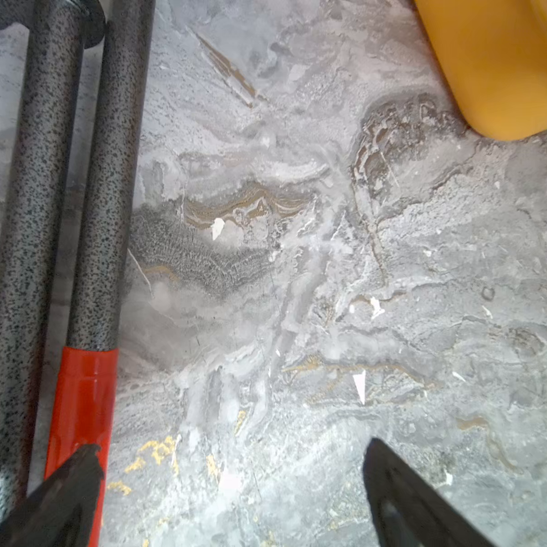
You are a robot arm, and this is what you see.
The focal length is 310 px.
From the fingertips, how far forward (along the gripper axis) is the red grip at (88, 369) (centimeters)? 4.1cm
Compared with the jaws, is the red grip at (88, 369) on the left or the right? left
